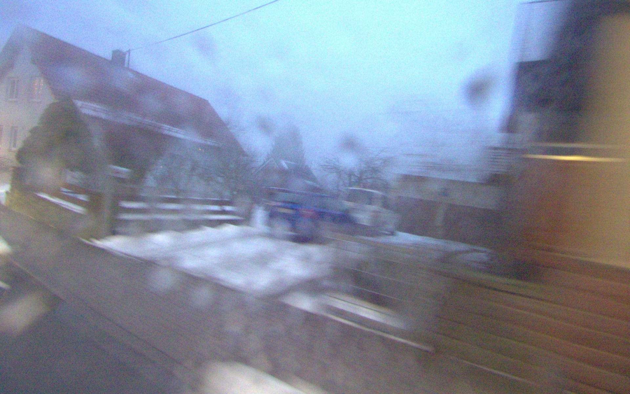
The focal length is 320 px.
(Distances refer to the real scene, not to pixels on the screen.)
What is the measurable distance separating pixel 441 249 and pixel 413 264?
2.55 feet

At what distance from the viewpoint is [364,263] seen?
4.69m

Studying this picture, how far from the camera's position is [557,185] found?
3.06 metres

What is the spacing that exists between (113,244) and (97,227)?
42 centimetres

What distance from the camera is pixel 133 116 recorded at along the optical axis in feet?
39.5

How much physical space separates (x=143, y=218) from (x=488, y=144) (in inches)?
271

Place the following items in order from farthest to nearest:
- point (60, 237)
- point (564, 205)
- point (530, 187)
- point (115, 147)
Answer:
1. point (115, 147)
2. point (60, 237)
3. point (530, 187)
4. point (564, 205)

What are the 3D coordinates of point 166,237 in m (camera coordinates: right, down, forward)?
(-3.41, 0.69, 7.34)

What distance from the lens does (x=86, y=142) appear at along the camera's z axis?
376 inches

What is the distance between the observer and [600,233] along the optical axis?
282cm

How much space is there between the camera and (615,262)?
2762 mm

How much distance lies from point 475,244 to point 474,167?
83cm

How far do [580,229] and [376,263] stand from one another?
2366 millimetres

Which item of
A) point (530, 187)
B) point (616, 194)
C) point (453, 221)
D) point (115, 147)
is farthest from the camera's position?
point (115, 147)

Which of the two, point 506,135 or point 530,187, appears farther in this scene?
point 506,135

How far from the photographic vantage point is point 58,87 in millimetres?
16862

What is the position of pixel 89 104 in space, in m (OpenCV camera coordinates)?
(-12.30, -5.27, 17.53)

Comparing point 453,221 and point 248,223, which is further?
point 248,223

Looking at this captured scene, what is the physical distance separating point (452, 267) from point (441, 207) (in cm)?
74

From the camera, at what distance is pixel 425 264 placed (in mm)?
3574

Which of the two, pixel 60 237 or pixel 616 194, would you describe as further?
pixel 60 237

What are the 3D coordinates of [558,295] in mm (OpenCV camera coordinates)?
(2186, 775, 2922)

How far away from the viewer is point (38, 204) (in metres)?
8.09
